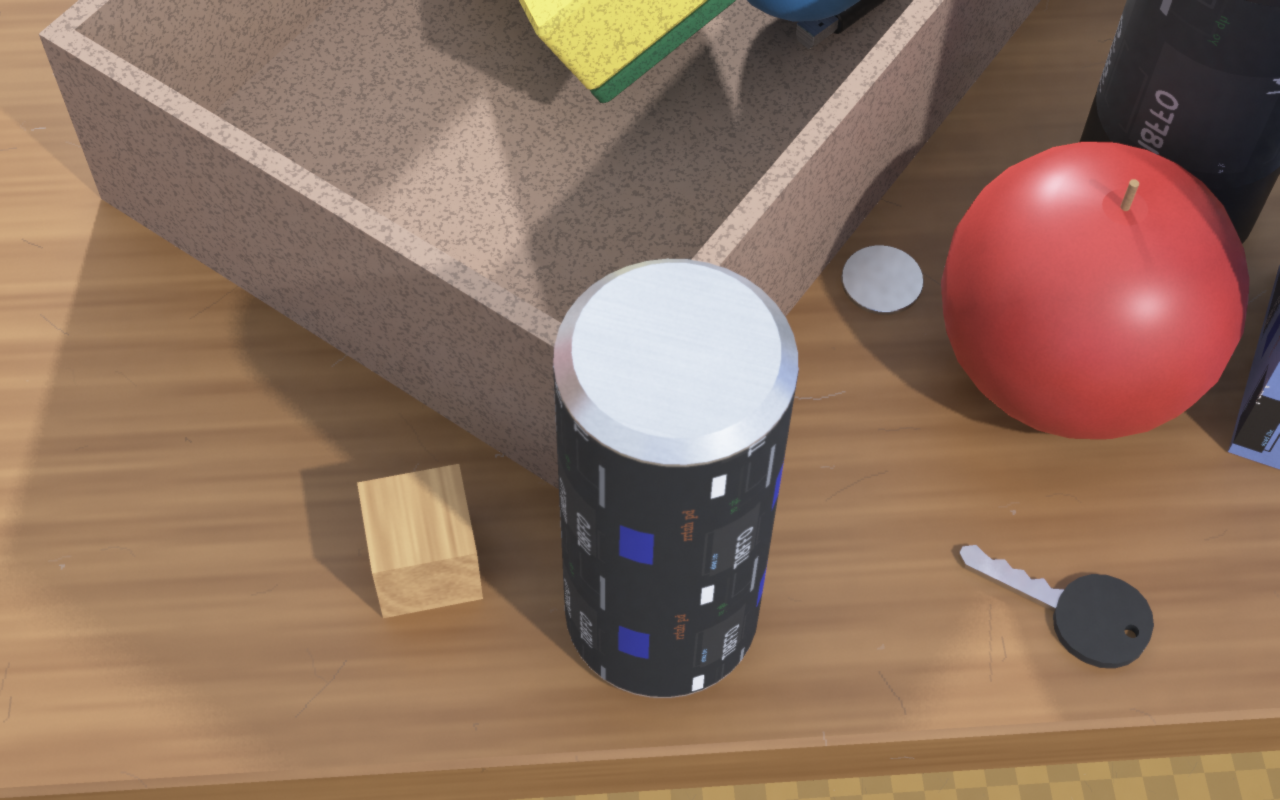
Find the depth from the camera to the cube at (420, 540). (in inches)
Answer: 19.3
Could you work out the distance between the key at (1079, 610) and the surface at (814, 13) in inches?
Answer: 8.2
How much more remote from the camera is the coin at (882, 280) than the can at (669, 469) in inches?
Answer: 7.1
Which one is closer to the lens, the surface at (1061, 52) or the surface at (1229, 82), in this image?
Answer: surface at (1229, 82)
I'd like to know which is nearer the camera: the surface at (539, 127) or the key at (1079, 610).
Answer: key at (1079, 610)
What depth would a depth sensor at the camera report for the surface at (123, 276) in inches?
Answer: 22.3
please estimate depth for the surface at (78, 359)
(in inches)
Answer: 21.7
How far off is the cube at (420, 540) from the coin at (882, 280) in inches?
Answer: 6.7
